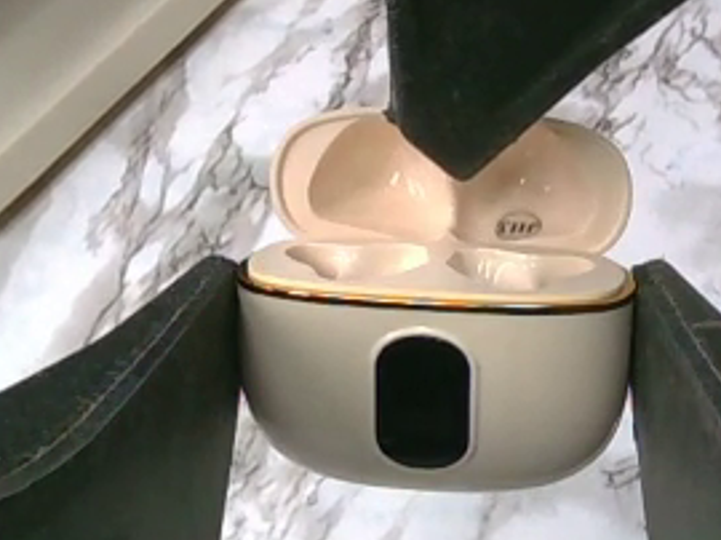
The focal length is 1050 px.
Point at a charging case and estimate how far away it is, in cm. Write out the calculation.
Pixel: (439, 324)
Edge pixels: (240, 293), (630, 311)
Size in the image = sqrt((630 - 240)^2 + (311 - 293)^2) = 390 px
Physical size: about 5.0 cm
Distance = focal length * physical size / size in the image = 1050 * 5.0 / 390 = 13.5 cm
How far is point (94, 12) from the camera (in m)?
0.505
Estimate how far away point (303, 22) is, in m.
0.497
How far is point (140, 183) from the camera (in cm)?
45.9
